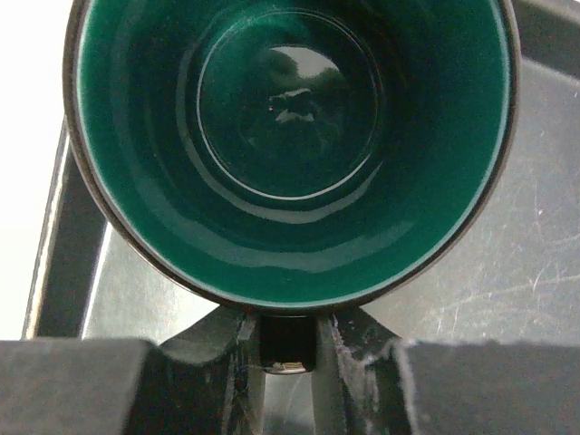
Input: Estimate depth: the dark green cup at pixel (294, 144).
Output: The dark green cup at pixel (294, 144) appears at a camera distance of 0.15 m.
Input: What's the as-the-crow-flies distance from the dark green cup at pixel (294, 144) to the black tray at pixel (538, 273)?
Output: Between the dark green cup at pixel (294, 144) and the black tray at pixel (538, 273), the distance is 0.13 m.
Input: Measure how far the spot at pixel (346, 170) and the spot at pixel (94, 359) are from each other.
Output: Between the spot at pixel (346, 170) and the spot at pixel (94, 359), the distance is 0.13 m.
Input: Taking depth into account, what's the distance between the spot at pixel (532, 32) and the spot at pixel (271, 293)?
Output: The actual distance between the spot at pixel (532, 32) and the spot at pixel (271, 293) is close to 0.13 m.
Input: From where this photo was taken, how far away is the spot at pixel (271, 293)?
Output: The distance between the lens and the spot at pixel (271, 293) is 0.10 m.
Input: For the black tray at pixel (538, 273) and the spot at pixel (139, 239), how much farther from the camera is the first?
Output: The difference in camera distance, the black tray at pixel (538, 273) minus the spot at pixel (139, 239), is 0.08 m.
